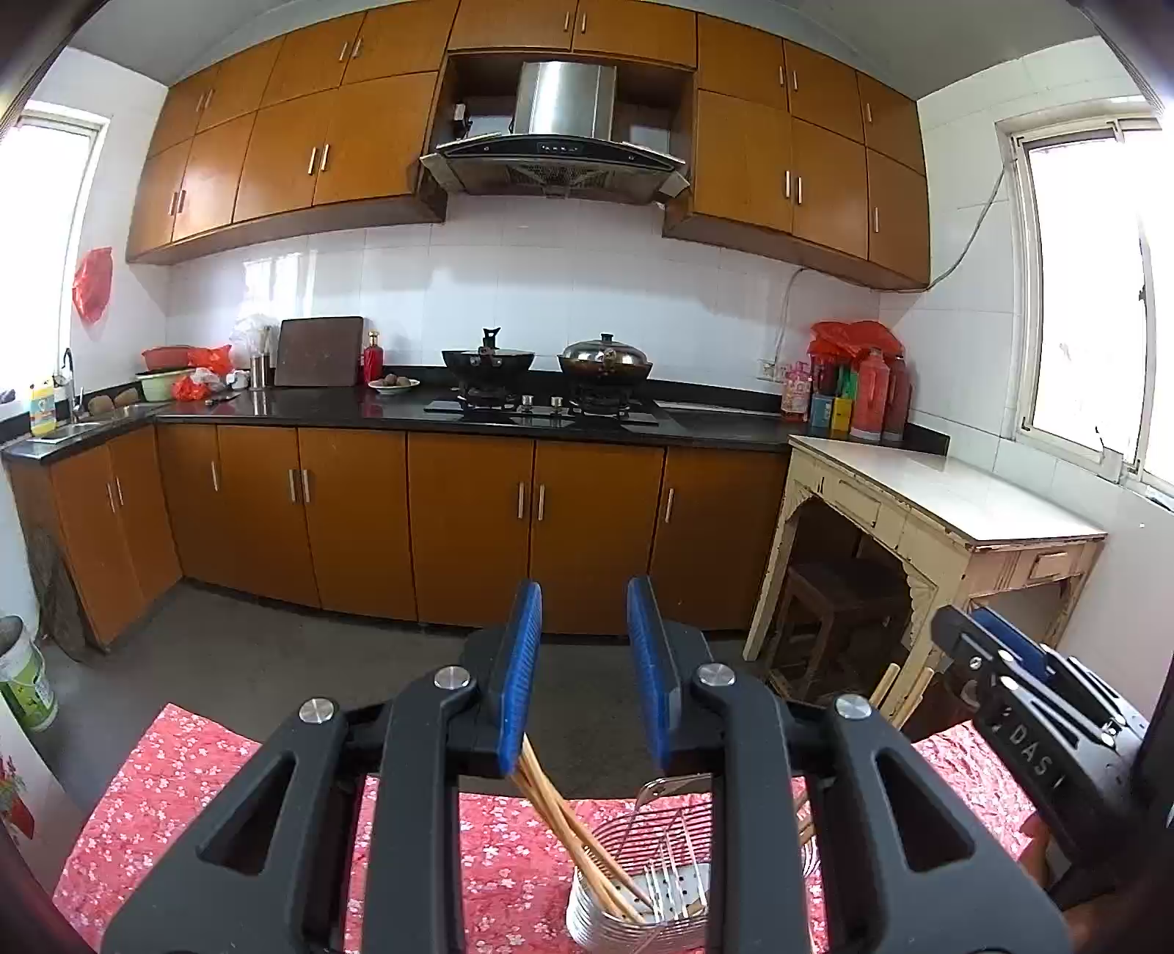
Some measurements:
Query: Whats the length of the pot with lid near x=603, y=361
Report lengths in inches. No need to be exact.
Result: Somewhere around 11 in.
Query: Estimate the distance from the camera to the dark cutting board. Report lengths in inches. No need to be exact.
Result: Depth: 62 in.
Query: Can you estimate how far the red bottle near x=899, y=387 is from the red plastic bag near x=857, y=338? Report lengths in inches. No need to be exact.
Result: Straight line: 11 in.
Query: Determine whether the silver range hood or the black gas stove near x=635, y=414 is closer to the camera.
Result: Should be the silver range hood.
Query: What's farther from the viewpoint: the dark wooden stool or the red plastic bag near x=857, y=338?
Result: I'd go with the red plastic bag.
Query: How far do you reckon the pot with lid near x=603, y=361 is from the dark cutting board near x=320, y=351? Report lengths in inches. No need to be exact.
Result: Roughly 46 in in a straight line.
